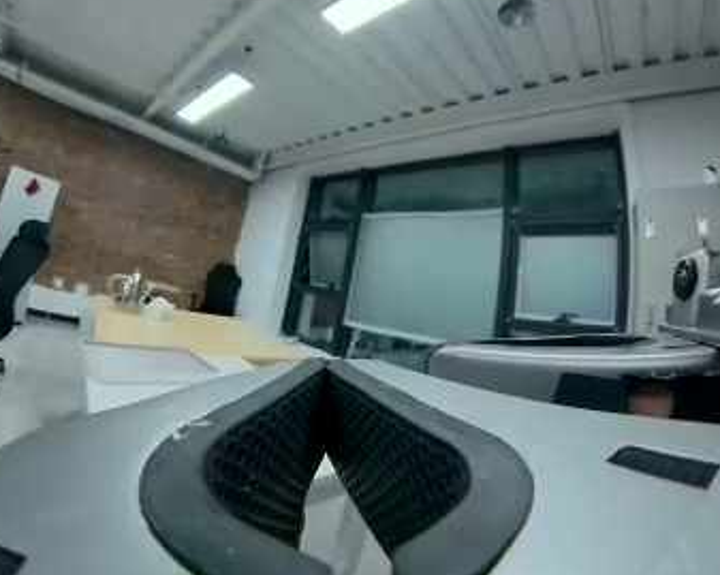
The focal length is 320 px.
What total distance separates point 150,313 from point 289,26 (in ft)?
7.097

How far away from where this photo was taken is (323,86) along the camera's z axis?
256.0 centimetres

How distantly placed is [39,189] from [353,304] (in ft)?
11.566

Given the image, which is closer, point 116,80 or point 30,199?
point 30,199

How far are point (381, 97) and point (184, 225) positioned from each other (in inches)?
124.27

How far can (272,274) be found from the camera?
4087mm

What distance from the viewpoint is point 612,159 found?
222.5 centimetres

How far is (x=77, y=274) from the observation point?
307.3 cm

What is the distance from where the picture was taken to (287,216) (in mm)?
4063

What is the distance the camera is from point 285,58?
218.3cm

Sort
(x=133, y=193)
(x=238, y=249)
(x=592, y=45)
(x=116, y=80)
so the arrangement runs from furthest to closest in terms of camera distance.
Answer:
(x=238, y=249) → (x=133, y=193) → (x=116, y=80) → (x=592, y=45)

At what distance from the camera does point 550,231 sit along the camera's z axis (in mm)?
2485

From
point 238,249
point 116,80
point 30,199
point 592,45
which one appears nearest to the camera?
point 592,45

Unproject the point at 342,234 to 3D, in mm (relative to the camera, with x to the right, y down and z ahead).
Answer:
(-209, -667, 4047)

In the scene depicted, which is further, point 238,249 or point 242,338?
point 238,249

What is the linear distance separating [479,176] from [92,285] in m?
4.563

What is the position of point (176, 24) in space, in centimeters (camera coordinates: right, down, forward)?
(-146.0, -203.6, 174.9)

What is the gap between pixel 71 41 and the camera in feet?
6.003

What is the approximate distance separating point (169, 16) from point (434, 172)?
9.644 feet

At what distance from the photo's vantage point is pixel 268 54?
7.008 feet

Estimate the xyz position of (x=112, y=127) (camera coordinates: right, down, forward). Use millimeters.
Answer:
(-3104, -1854, 2982)

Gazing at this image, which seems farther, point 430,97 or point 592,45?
point 430,97

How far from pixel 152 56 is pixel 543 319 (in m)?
4.209
